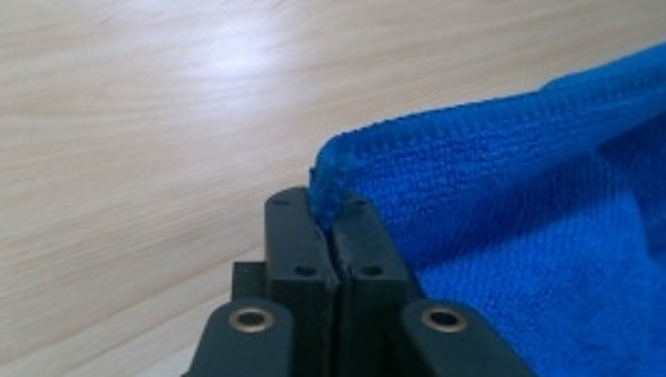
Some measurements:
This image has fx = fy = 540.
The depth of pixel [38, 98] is 21.5 cm.
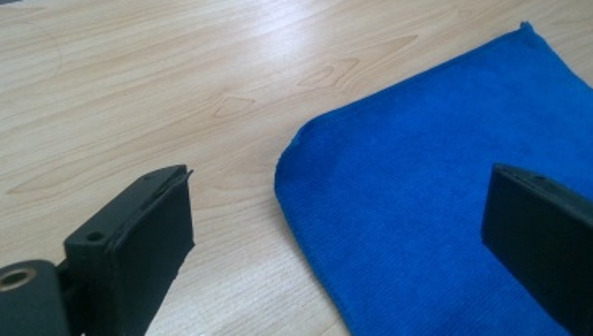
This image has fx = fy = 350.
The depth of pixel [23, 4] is 28.5 cm.
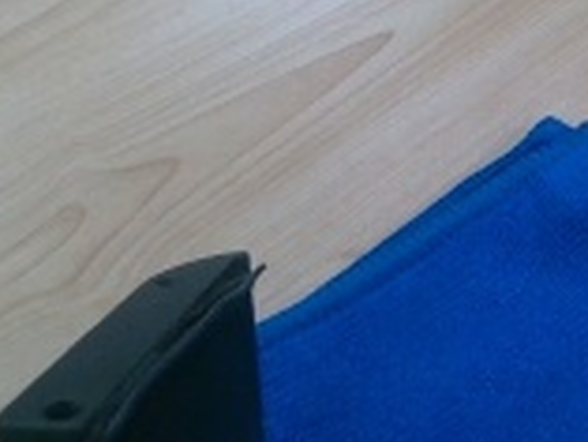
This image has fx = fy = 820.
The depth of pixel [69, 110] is 23.5 cm.
